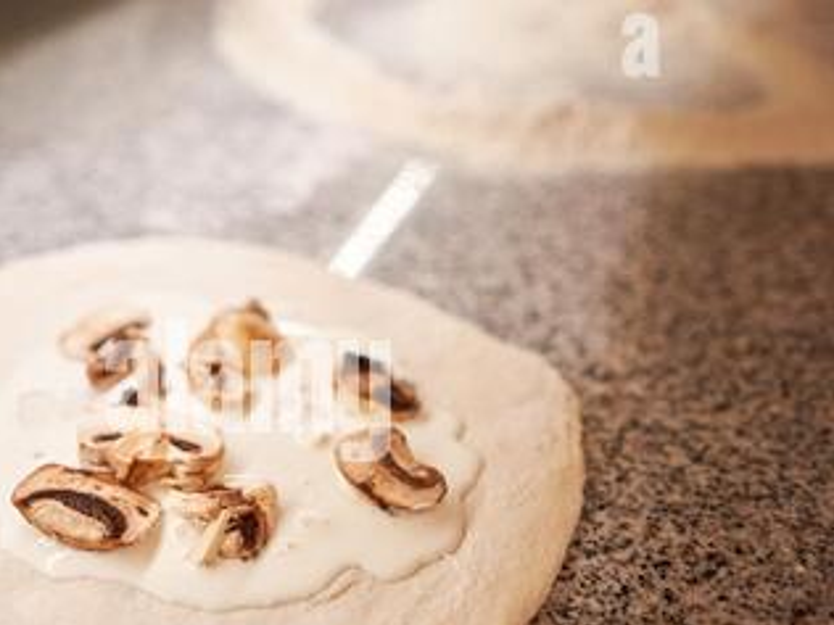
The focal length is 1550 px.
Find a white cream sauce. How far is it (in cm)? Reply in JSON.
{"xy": [249, 449], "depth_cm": 58.6}
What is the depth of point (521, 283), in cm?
71.4
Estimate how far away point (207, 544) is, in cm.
53.5
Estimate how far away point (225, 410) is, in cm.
60.4
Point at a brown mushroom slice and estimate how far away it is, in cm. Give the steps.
Location: (85, 507)
Opposite edges: (14, 491), (157, 523)
Apparent size = √((157 − 14)² + (523 − 491)²) = 147 px
Real size ≈ 5.1 cm
Distance from the camera = focal length × real size / apparent size = 1550 × 5.1 / 147 = 53.8 cm
